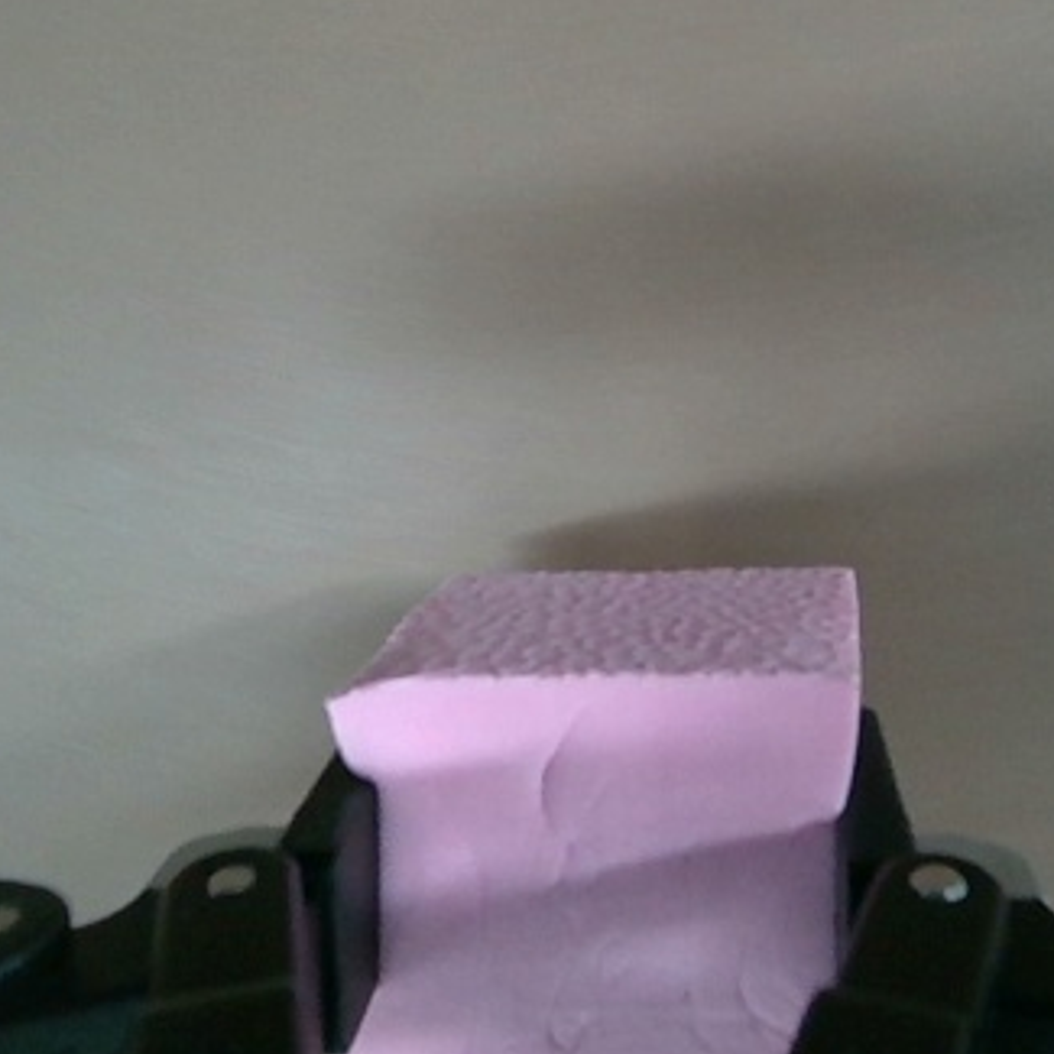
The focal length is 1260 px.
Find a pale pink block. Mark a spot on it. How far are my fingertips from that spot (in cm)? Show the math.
Where the fingertips would meet: pixel (615, 816), depth ≈ 16.4 cm
Pale pink block: pixel (608, 757), depth ≈ 13.6 cm
Ahead = object depth - fingertip depth = 13.6 - 16.4 = -2.8 cm
Right of the fingertips ≈ 0.1 cm
Down from the fingertips ≈ -1.7 cm
Straight-line distance = sqrt(ahead^2 + right^2 + down^2) = sqrt((-2.8)^2 + 0.1^2 + (-1.7)^2) = 3.3 cm
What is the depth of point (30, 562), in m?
0.217
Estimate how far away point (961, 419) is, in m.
0.229
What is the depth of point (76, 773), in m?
0.216
